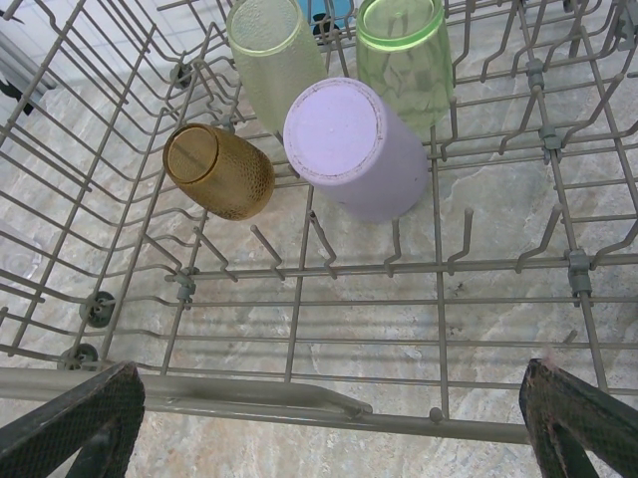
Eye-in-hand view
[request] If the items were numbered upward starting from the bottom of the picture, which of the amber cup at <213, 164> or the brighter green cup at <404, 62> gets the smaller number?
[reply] the amber cup
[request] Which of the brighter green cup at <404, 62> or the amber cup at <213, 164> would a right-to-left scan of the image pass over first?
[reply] the brighter green cup
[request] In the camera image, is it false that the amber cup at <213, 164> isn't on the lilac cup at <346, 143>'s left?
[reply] yes
